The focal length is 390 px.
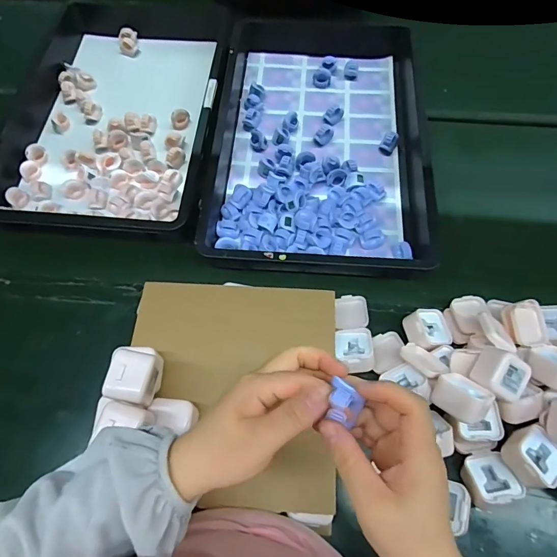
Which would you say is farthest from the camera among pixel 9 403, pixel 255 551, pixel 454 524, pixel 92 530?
pixel 9 403

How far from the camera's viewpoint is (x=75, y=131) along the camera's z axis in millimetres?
763

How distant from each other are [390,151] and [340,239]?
223 millimetres

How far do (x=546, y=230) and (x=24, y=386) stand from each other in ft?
2.95

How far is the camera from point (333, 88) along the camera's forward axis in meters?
0.81

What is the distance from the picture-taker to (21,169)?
692mm

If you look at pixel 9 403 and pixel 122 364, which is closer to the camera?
pixel 122 364

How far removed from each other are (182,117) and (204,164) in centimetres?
17.4

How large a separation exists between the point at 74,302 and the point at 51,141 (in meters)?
0.35

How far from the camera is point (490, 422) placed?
1.606ft

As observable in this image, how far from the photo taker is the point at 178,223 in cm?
59.9

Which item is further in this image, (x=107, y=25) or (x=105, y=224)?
(x=107, y=25)

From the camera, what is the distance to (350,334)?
0.56 m

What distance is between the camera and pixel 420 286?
24.95 inches

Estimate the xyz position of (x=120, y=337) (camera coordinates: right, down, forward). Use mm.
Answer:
(-240, 90, 595)

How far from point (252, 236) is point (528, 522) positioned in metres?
0.53

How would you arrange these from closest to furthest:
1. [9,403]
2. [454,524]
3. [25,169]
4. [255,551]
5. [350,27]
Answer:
1. [255,551]
2. [454,524]
3. [9,403]
4. [25,169]
5. [350,27]

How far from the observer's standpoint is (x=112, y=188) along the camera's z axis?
69.3 centimetres

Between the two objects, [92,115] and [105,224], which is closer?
[105,224]

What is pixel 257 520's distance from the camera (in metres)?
0.43

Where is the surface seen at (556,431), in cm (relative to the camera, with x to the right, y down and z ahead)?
(32.0, 17.6, 45.1)

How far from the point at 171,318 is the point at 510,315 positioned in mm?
484

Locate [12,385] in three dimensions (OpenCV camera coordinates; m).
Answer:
(-0.383, 0.154, 0.563)
